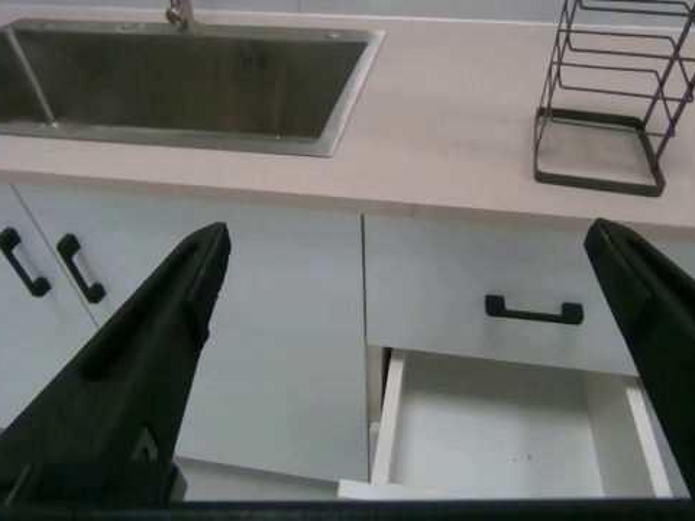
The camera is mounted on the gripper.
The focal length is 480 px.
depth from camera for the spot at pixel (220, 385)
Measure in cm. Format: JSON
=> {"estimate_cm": 73.3}
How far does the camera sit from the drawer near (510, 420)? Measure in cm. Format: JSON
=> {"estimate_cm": 70.5}
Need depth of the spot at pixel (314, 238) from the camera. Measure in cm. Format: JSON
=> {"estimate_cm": 49.9}
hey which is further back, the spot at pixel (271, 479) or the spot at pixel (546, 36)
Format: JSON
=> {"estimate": "spot at pixel (271, 479)"}
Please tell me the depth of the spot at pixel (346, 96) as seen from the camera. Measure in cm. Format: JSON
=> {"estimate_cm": 60.8}
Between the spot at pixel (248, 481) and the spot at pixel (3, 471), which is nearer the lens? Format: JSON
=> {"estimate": "spot at pixel (3, 471)"}
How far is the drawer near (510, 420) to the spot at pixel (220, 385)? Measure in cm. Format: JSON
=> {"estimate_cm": 44.5}
